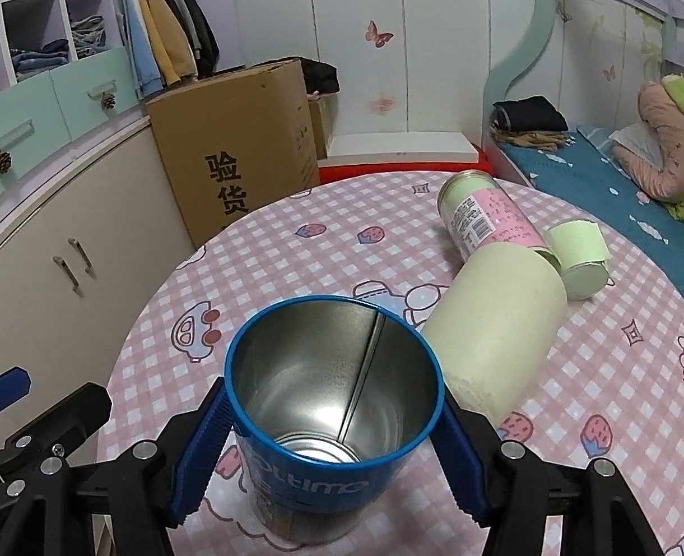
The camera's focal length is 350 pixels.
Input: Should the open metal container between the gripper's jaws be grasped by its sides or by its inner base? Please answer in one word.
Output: Sides
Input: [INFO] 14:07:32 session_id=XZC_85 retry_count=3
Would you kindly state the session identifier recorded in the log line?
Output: The session identifier is XZC_85.
Input: Judge whether the pink-labelled can at (485, 218) lies more than 100 mm away from the camera.
Output: yes
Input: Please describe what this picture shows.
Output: A robotic gripper is positioned around an open metal container with a blue rim on a checked tabletop, with several other cylindrical objects beside it and a bedroom in the background.
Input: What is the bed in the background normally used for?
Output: Sleeping or resting
